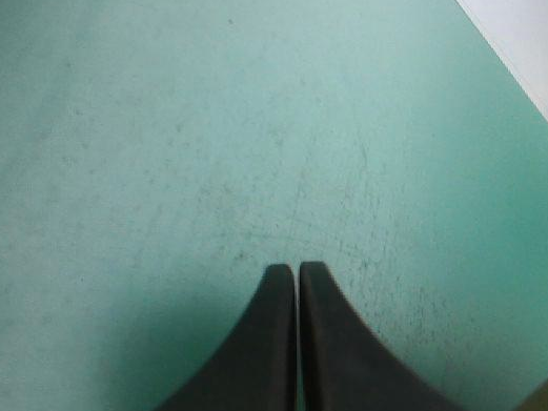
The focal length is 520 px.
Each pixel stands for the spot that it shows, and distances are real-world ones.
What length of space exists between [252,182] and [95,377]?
5.35 inches

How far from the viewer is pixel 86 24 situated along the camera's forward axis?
25.7 centimetres

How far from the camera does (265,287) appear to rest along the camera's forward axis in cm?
10.5

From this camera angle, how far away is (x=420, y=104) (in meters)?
0.478

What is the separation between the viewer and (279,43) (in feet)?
1.166

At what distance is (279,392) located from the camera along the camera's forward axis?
0.235ft

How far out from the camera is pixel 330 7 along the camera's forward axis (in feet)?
1.334

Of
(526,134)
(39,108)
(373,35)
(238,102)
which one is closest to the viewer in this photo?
(39,108)

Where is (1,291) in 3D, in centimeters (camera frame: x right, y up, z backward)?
(-10.7, -3.4, -21.5)

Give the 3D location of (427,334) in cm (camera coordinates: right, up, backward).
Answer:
(12.1, -10.1, -41.7)

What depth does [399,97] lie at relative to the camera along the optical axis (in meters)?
0.455

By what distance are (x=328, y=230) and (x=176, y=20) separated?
0.167m

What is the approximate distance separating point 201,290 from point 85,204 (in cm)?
7.5

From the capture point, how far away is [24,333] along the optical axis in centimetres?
21.8

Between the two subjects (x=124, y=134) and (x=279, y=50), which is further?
(x=279, y=50)

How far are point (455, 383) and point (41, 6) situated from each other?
15.66 inches

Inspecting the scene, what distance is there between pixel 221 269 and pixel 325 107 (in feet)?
0.509

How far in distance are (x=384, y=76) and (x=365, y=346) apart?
0.395 meters

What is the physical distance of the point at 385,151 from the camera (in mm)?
425

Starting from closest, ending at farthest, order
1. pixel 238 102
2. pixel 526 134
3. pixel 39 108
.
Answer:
pixel 39 108, pixel 238 102, pixel 526 134

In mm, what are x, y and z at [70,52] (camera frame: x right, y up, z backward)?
(-97, 74, -249)

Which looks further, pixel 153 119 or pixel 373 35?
pixel 373 35
